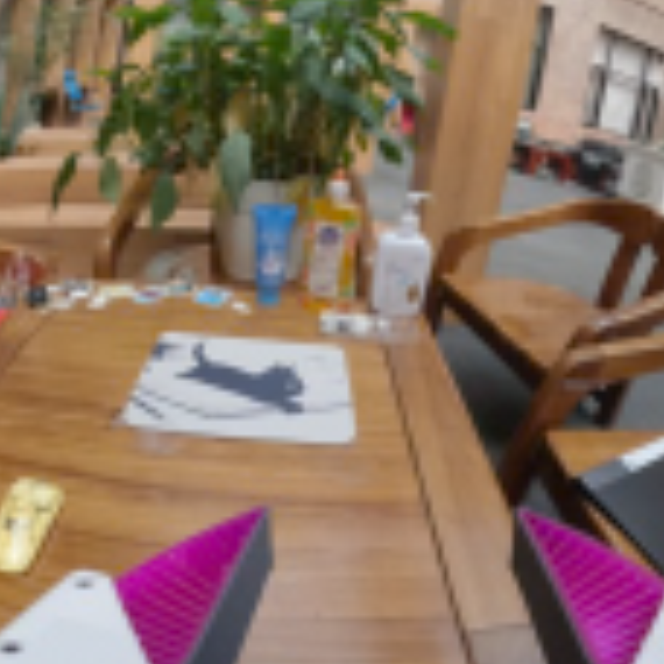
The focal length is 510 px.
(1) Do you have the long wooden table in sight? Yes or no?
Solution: yes
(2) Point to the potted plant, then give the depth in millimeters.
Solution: x=265, y=61, 1134 mm
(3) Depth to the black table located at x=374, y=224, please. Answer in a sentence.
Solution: I can't spot any black table.
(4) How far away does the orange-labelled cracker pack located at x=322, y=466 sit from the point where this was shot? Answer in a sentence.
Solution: I can't find the orange-labelled cracker pack in this picture.
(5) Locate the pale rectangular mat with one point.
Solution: x=241, y=398
